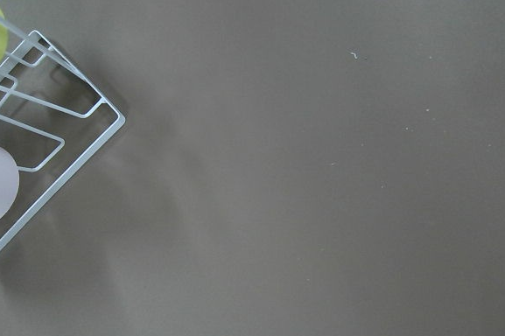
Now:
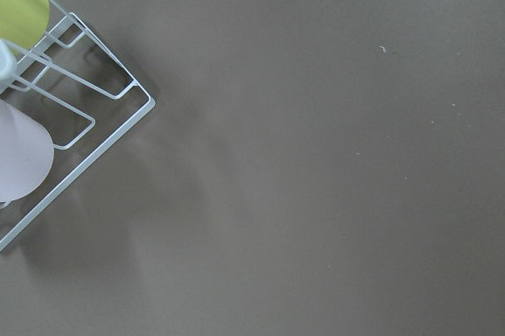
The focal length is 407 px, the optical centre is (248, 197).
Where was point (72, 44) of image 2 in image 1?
[36, 63]
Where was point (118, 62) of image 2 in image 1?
[85, 79]
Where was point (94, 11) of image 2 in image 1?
[58, 27]
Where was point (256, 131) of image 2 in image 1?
[229, 144]
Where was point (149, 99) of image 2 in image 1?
[118, 116]
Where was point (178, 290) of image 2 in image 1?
[158, 310]
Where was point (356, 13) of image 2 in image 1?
[326, 19]
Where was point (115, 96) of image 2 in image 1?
[84, 115]
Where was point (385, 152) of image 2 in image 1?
[360, 161]
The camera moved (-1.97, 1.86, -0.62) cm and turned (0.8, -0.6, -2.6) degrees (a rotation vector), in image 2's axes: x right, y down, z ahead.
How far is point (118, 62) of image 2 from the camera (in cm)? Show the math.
Match in image 1: (85, 79)
Lens distortion: small
Corrected for the turn = (85, 79) rotated by (-0.8, 0.6, 2.6) degrees = (96, 78)
Parallax in x = 96 - 118 = -22 px
Pixels from centre = 96 - 248 = -152 px
Depth = (focal length × move right - pixels from centre × move ahead) / parallax = (407 × (-1.97) - (-152) × (-0.62)) / (-22) = (-801.79 - 94.24) / (-22) = -896.03 / (-22) = 40.7 cm
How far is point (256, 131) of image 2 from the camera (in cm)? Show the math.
Match in image 1: (229, 144)
Lens distortion: small
Corrected for the turn = (229, 144) rotated by (-0.8, 0.6, 2.6) degrees = (236, 149)
Parallax in x = 236 - 256 = -20 px
Pixels from centre = 236 - 248 = -12 px
Depth = (focal length × move right - pixels from centre × move ahead) / parallax = (407 × (-1.97) - (-12) × (-0.62)) / (-20) = (-801.79 - 7.44) / (-20) = -809.23 / (-20) = 40.5 cm
